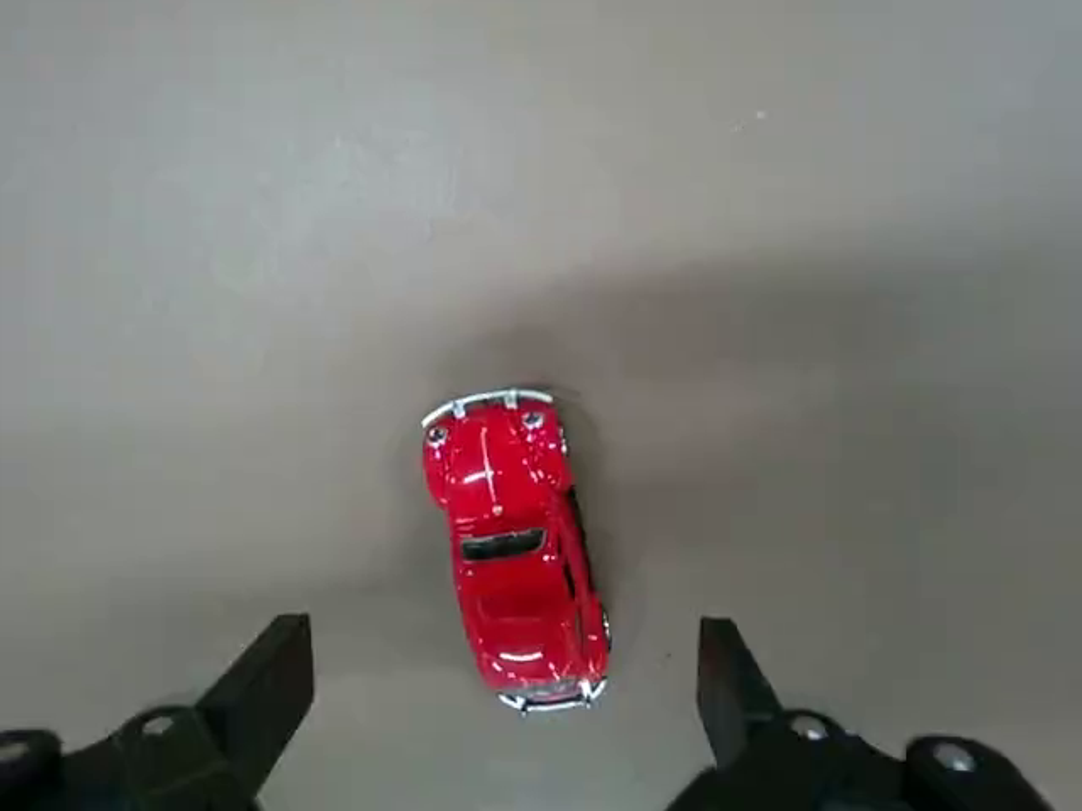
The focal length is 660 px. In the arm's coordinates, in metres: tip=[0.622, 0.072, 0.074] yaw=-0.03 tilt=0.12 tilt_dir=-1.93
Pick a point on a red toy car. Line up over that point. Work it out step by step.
Red toy car: at (497, 473)
Spot straight below the gripper: (523, 551)
Error right in the image: about -0.009 m
Error up in the image: about 0.022 m
Image right, in the arm's axes = (cos(yaw), sin(yaw)) = (cos(-0.03), sin(-0.03)) = (1.000, -0.030)
Image up, in the arm's axes = (-sin(yaw), cos(yaw)) = (0.030, 1.000)
Move = error right * image right + error up * image up = -0.009 * (1.000, -0.030) + 0.022 * (0.030, 1.000) = (-0.008, 0.022) m
New position = tip + move = (0.622, 0.072) + (-0.008, 0.022) = (0.614, 0.094) m
Distance to move = sqrt((-0.008)^2 + 0.022^2) = 0.023 m
Already lined up (within 0.02 m)? 0.023 >= 0.02, so no
